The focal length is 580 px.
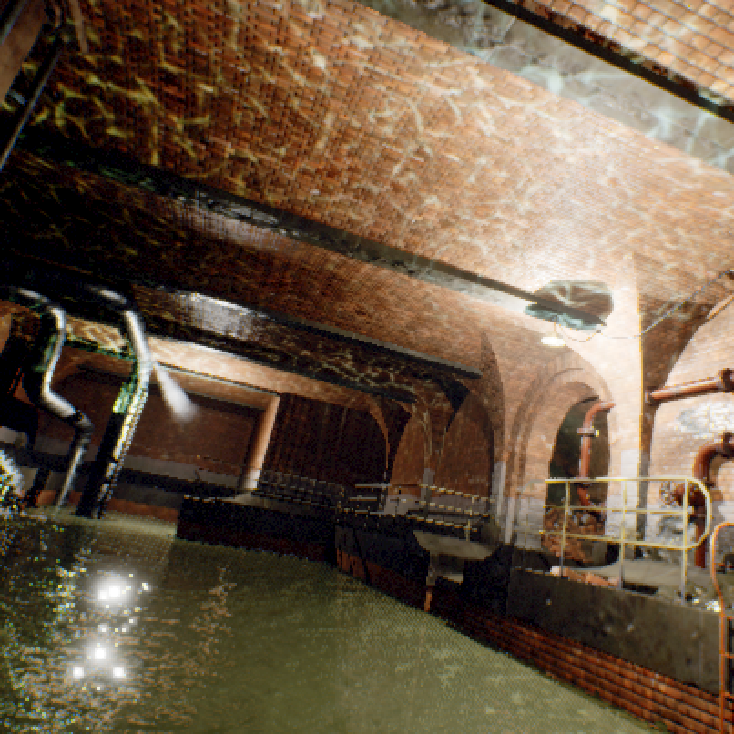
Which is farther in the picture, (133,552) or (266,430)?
(133,552)

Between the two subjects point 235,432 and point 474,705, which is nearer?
point 474,705

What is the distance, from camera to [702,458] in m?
8.65

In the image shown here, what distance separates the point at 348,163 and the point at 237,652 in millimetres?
16806

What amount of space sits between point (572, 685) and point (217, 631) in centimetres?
1459

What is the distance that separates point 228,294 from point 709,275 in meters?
9.81

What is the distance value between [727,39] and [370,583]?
47.0 ft

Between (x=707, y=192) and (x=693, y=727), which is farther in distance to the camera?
(x=707, y=192)

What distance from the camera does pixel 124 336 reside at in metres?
21.1

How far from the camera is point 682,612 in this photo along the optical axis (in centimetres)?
590

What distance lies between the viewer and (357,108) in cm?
677

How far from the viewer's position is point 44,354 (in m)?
16.5

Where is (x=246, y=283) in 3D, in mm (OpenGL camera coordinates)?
(-2569, 1894, -12993)

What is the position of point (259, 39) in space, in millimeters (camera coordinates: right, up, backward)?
(-1118, 3485, -6018)

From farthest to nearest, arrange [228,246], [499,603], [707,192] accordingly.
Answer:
[228,246] > [499,603] > [707,192]

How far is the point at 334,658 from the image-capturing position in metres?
17.2

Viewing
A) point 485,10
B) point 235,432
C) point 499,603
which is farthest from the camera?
point 235,432

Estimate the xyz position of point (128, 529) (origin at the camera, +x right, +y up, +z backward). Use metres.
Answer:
(-10.60, -7.16, -28.45)

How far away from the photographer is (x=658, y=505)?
9.56 metres

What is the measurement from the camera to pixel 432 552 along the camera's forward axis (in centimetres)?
1235

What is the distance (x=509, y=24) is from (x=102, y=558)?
28.9m

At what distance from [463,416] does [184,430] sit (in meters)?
18.5

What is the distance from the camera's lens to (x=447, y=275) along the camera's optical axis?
9.64 metres
